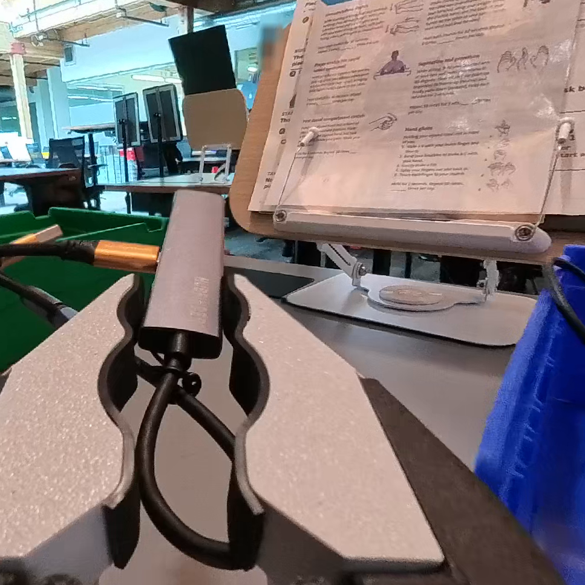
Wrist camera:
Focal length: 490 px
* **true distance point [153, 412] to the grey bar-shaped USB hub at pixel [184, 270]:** 0.048 m
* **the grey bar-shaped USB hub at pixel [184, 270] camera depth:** 0.140 m
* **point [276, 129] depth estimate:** 0.513 m
